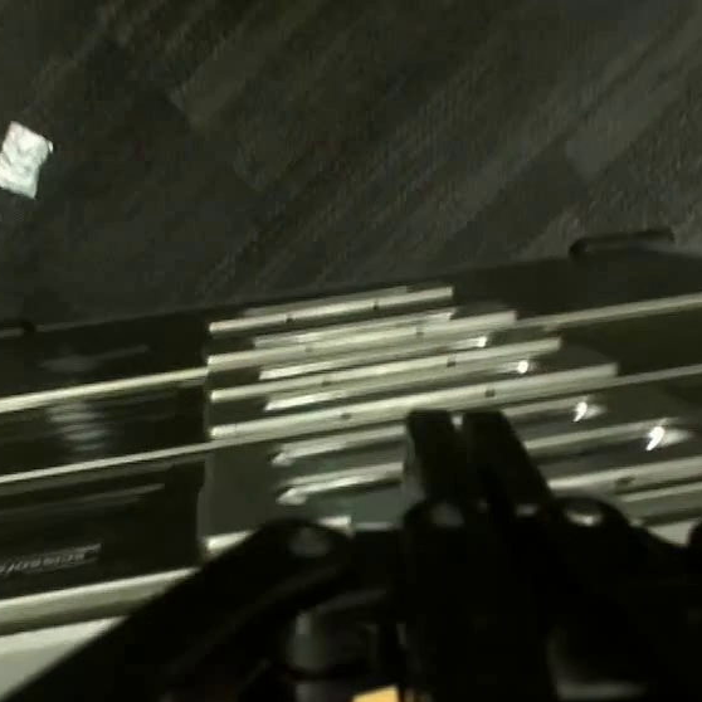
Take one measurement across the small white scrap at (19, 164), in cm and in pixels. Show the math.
True size ≈ 6.7 cm
Opposite edges: (10, 191), (32, 131)
Size in pixels = √((32 - 10)² + (191 - 131)²) = 64 px
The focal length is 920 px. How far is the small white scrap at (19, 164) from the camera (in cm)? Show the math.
Distance = focal length × true size / size in pixels = 920 × 6.7 / 64 = 96.3 cm
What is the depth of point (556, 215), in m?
1.064
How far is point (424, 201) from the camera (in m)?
1.040
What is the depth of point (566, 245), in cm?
107.7
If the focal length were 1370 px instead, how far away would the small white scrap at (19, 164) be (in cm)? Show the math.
Distance = focal length × true size / size in pixels = 1370 × 6.7 / 64 = 143.4 cm
